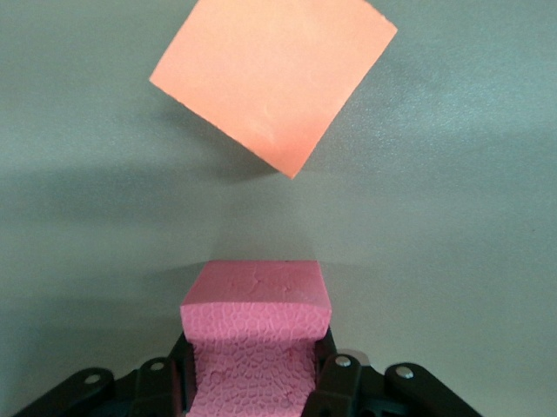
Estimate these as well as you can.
Does the orange cube near x=271, y=78 or the red block near x=257, y=334 sit farther from the camera?

red block

